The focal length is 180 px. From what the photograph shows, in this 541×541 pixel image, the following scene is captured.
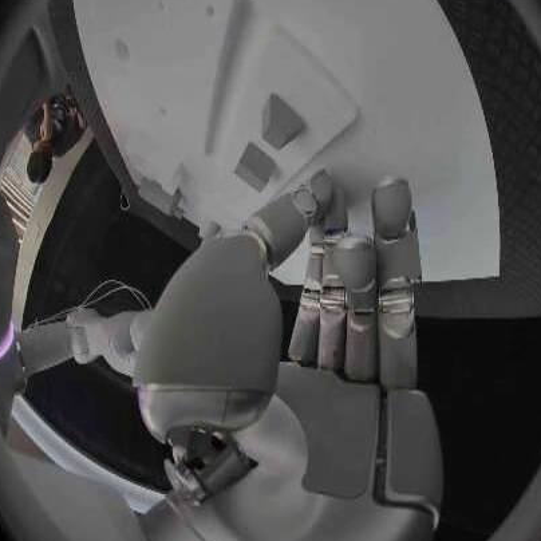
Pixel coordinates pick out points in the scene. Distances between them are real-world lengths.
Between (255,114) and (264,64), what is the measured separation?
26mm

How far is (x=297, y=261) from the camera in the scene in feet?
0.74

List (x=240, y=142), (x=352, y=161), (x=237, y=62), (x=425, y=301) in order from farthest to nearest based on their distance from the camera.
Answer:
(x=425, y=301) > (x=240, y=142) > (x=352, y=161) > (x=237, y=62)

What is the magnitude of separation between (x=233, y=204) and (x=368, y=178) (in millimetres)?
137

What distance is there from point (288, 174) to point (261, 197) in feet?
0.14

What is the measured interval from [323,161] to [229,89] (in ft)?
0.20

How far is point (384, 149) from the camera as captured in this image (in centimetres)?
7.1

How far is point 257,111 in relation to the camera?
0.08 meters

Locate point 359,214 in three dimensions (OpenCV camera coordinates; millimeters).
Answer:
(61, -31, 116)

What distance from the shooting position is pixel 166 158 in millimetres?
159

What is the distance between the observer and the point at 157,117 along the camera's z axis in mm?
111

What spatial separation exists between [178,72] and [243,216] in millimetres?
133

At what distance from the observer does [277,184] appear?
12.5 centimetres

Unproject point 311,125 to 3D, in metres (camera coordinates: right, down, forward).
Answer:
(0.019, -0.056, 0.077)

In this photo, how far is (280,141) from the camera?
73 mm

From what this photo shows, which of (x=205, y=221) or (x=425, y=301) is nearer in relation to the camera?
(x=425, y=301)

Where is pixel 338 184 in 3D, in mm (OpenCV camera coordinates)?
(41, -43, 104)

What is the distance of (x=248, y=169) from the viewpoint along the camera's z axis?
98mm

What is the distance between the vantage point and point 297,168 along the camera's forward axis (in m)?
0.10

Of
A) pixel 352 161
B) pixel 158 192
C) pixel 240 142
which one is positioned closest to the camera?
pixel 352 161

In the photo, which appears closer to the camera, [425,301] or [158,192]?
[425,301]

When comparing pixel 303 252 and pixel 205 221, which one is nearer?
pixel 303 252

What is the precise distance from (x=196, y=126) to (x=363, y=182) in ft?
0.38
